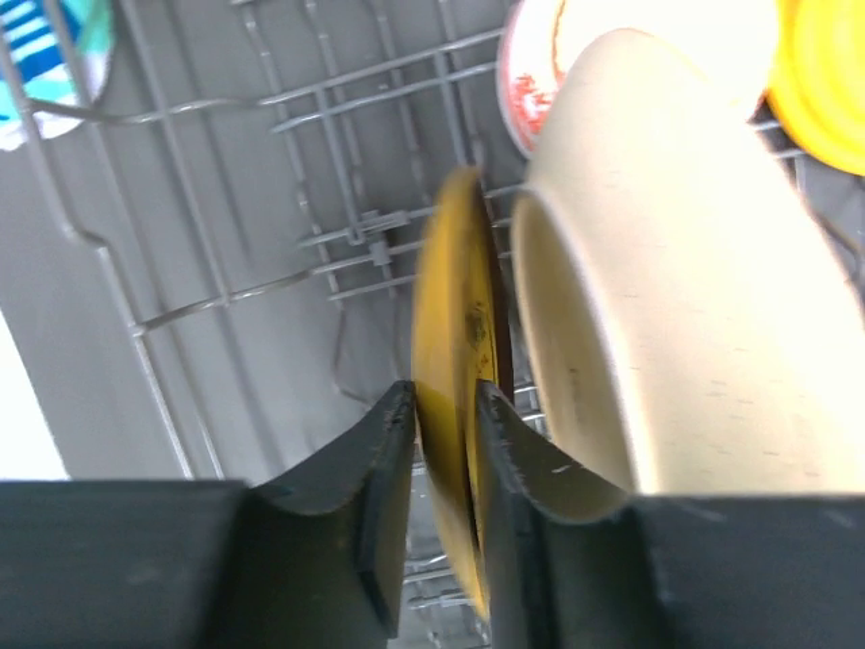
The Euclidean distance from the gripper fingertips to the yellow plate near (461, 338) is 2.1 centimetres.
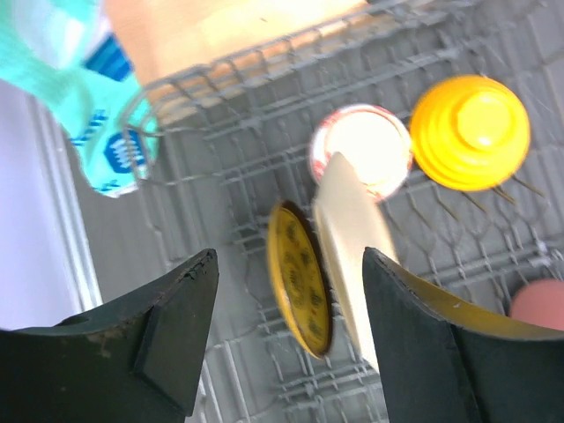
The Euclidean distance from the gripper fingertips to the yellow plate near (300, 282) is 20.8 centimetres.
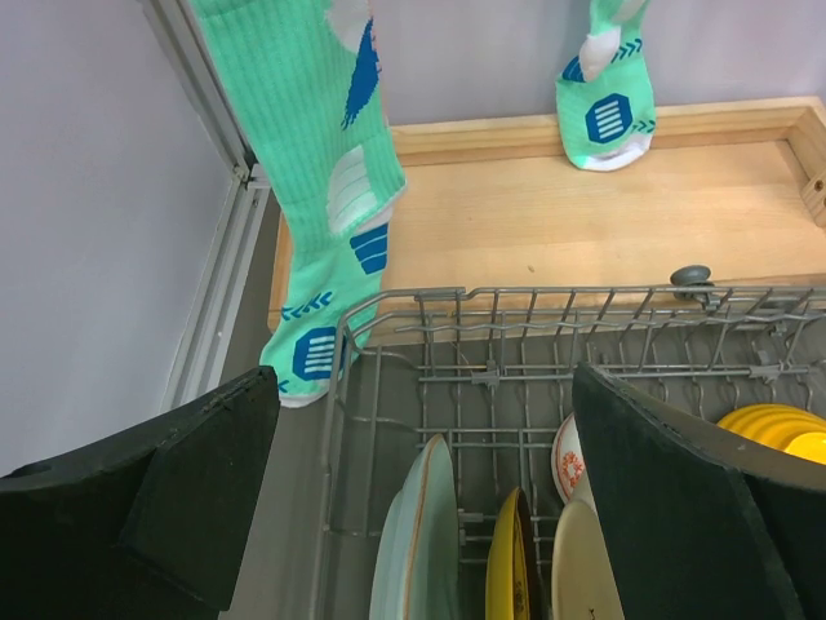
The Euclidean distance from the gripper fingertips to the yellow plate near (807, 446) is 34.3 centimetres.
